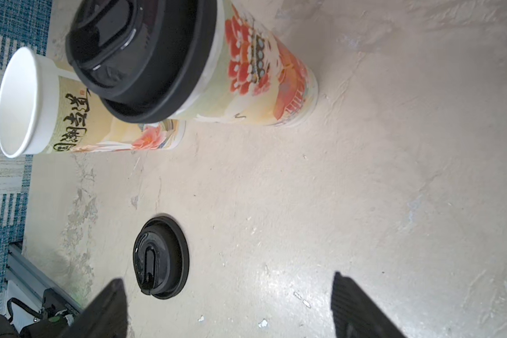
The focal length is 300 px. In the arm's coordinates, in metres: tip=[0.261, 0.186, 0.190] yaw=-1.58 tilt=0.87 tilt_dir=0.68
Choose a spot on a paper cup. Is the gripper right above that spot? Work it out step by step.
Paper cup: pixel (52, 117)
Where the gripper would land: (366, 232)
Offset right in the picture ≈ -0.198 m
Offset up in the picture ≈ 0.083 m
Picture right, in the arm's axes = (cos(yaw), sin(yaw)) = (cos(-1.58), sin(-1.58)) = (-0.009, -1.000)
Picture up, in the arm's axes = (-sin(yaw), cos(yaw)) = (1.000, -0.009)
Move = offset right * picture right + offset up * picture up = -0.198 * (-0.009, -1.000) + 0.083 * (1.000, -0.009) = (0.085, 0.197) m
Goal = tip + move = (0.261, 0.186) + (0.085, 0.197) = (0.346, 0.383) m
Distance to move = sqrt(0.085^2 + 0.197^2) = 0.215 m
Lined up (within 0.02 m)? 0.215 >= 0.02, so no
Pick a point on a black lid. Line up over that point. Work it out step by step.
Black lid: pixel (143, 26)
Where the gripper would land: (366, 232)
Offset right in the picture ≈ -0.042 m
Offset up in the picture ≈ 0.098 m
Picture right, in the arm's axes = (cos(yaw), sin(yaw)) = (cos(-1.58), sin(-1.58)) = (-0.009, -1.000)
Picture up, in the arm's axes = (-sin(yaw), cos(yaw)) = (1.000, -0.009)
Move = offset right * picture right + offset up * picture up = -0.042 * (-0.009, -1.000) + 0.098 * (1.000, -0.009) = (0.098, 0.041) m
Goal = tip + move = (0.261, 0.186) + (0.098, 0.041) = (0.359, 0.227) m
Distance to move = sqrt(0.098^2 + 0.041^2) = 0.106 m
Lined up to begin with (within 0.02 m)? 0.106 >= 0.02, so no
